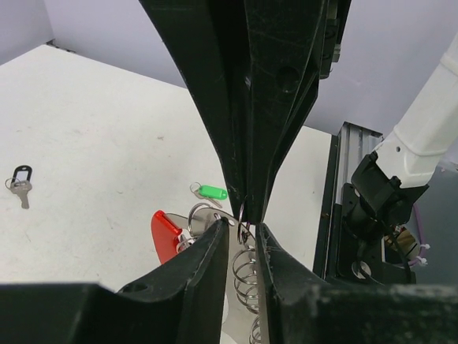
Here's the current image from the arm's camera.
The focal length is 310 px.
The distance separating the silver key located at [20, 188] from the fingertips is 44.6 cm.
